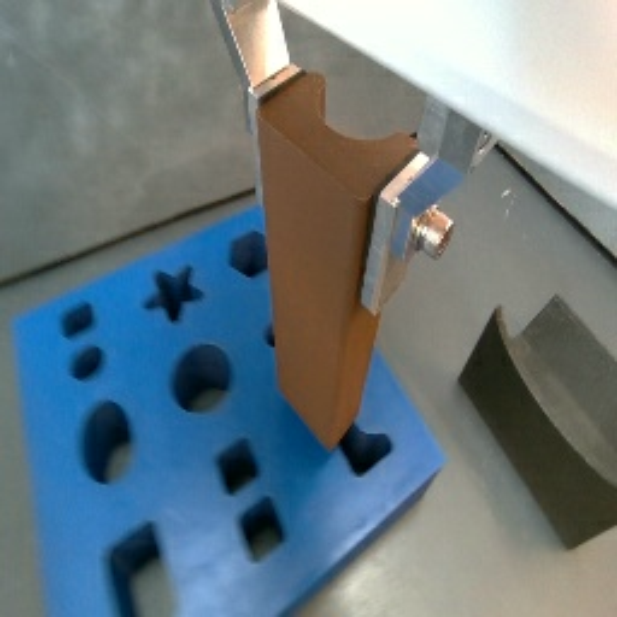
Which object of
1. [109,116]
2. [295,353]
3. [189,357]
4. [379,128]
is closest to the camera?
[295,353]

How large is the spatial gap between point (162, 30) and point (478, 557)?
0.450 meters

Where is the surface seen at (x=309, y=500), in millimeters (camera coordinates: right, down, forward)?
(5, 87, 231)

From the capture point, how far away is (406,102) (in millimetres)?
522

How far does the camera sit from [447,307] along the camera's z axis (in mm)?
373

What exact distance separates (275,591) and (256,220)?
23.2 centimetres

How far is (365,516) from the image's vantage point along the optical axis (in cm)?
22.8

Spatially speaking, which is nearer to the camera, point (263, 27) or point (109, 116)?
point (263, 27)

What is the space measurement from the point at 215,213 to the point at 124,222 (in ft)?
0.314

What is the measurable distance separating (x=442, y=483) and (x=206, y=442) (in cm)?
17.9

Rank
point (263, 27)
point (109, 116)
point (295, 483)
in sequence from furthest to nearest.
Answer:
point (109, 116) > point (295, 483) > point (263, 27)

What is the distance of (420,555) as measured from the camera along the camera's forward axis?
0.865 feet

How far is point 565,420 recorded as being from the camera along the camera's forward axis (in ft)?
1.026

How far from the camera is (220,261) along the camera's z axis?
1.060 feet

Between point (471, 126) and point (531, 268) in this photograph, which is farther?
point (531, 268)

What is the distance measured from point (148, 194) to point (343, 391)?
0.305 meters

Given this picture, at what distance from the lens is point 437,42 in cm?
7.3

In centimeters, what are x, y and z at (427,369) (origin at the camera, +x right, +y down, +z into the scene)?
(11.4, 4.0, 33.8)

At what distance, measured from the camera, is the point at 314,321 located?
0.165m

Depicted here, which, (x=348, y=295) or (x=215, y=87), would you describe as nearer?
(x=348, y=295)

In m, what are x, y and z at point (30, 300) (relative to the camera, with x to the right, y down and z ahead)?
(-0.259, -0.008, 0.357)

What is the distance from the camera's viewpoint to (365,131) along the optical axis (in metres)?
0.517

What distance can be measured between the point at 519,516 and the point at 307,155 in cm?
27.3
